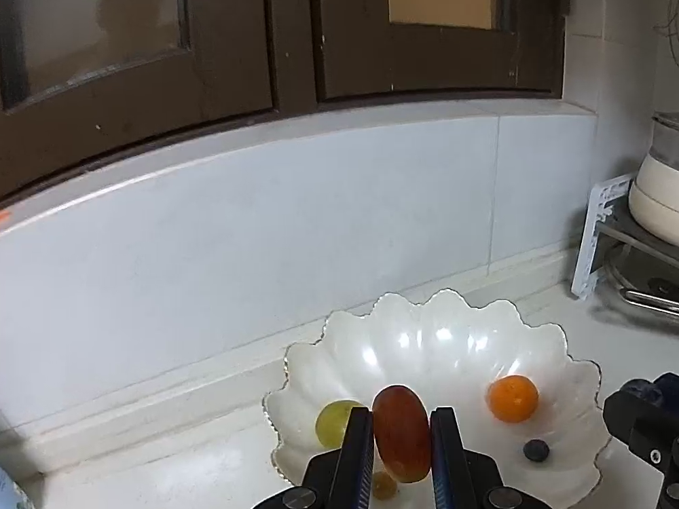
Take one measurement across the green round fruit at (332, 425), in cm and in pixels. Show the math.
Real size ~ 4.4 cm
Endpoints: (322, 445), (346, 399)
Apparent size = sqrt((346 - 322)**2 + (445 - 399)**2) = 52 px
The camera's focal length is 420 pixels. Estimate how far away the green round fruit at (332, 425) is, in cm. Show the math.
Distance = focal length * real size / apparent size = 420 * 4.4 / 52 = 35.5 cm
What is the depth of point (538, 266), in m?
0.541
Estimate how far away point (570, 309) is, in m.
0.532
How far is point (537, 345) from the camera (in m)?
0.395
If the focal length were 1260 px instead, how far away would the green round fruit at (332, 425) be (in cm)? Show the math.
Distance = focal length * real size / apparent size = 1260 * 4.4 / 52 = 106.6 cm
